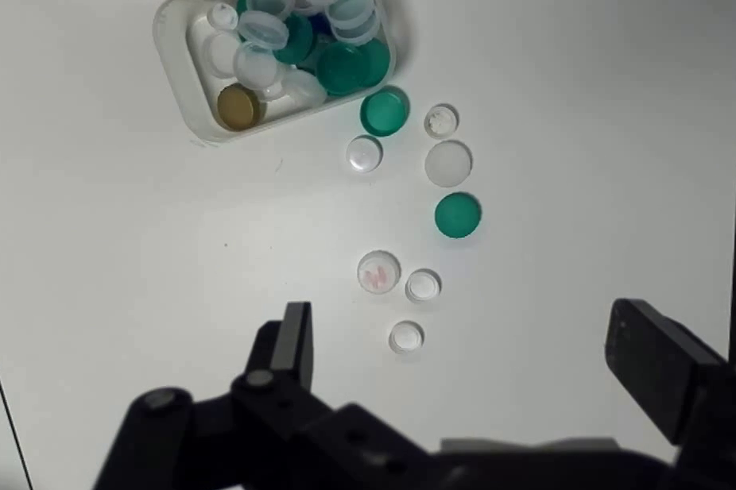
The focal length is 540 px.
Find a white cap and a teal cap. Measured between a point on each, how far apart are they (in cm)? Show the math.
White cap: pixel (379, 272), depth ≈ 50.7 cm
Teal cap: pixel (456, 214), depth ≈ 48.1 cm
Gap in the image plane ≈ 8.5 cm
Depth gap = 50.7 - 48.1 = 2.6 cm
Distance = √(gap in the image plane² + depth gap²) = √(8.5² + 2.6²) = 8.9 cm
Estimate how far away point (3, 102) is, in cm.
52.6
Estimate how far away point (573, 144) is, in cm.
46.1
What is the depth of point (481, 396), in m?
0.532
